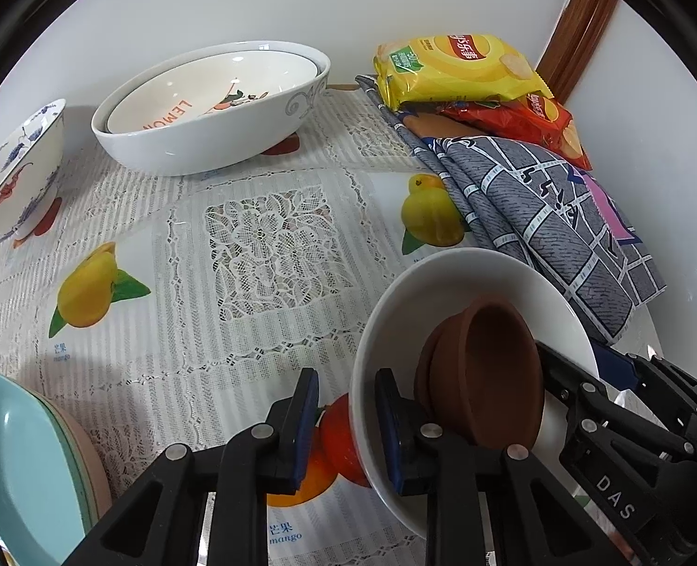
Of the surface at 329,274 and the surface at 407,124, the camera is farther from the surface at 407,124.
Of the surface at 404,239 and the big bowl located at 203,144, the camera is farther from the surface at 404,239.
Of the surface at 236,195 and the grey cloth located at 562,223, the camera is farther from the surface at 236,195.
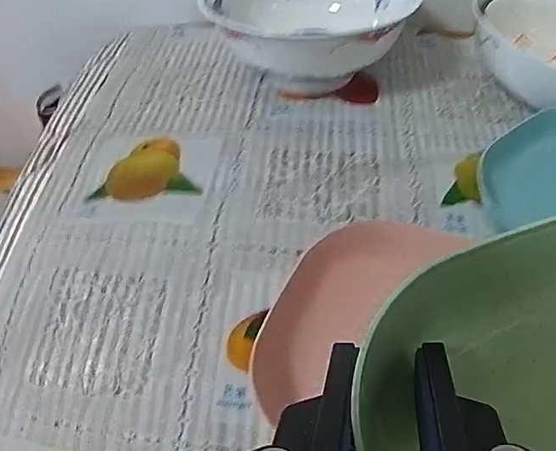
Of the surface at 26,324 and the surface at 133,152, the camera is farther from the surface at 133,152.
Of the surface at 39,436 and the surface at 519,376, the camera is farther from the surface at 39,436.
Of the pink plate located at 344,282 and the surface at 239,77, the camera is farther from the surface at 239,77.
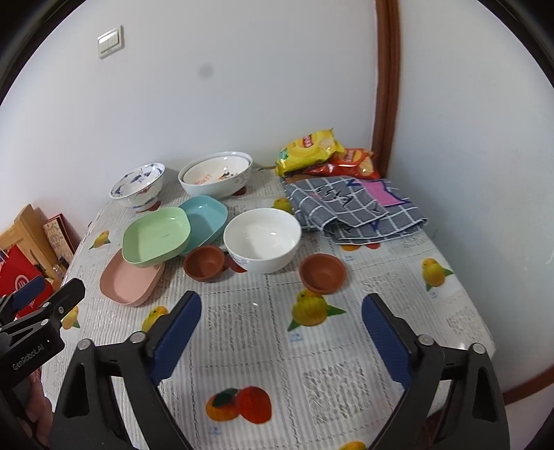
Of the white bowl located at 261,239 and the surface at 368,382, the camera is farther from the white bowl located at 261,239.
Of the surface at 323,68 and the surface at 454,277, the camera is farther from the surface at 323,68.
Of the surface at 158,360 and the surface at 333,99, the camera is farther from the surface at 333,99.
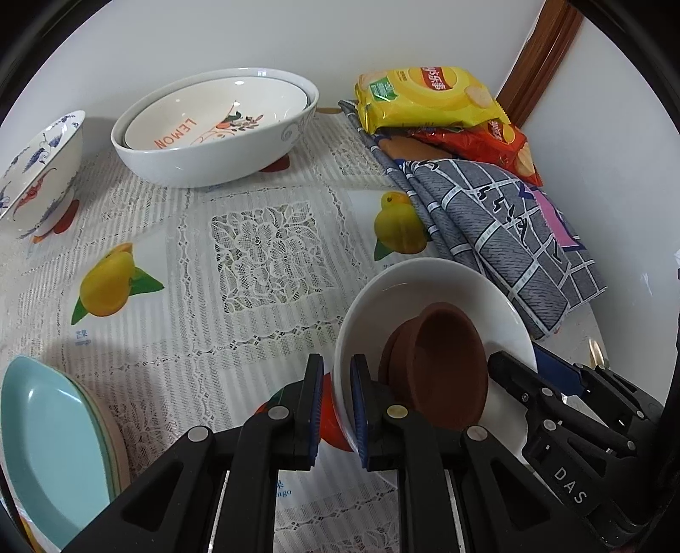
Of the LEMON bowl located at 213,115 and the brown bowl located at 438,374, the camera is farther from the LEMON bowl.
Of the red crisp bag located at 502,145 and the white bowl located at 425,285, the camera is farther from the red crisp bag.
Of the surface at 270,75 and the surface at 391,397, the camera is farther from the surface at 270,75.
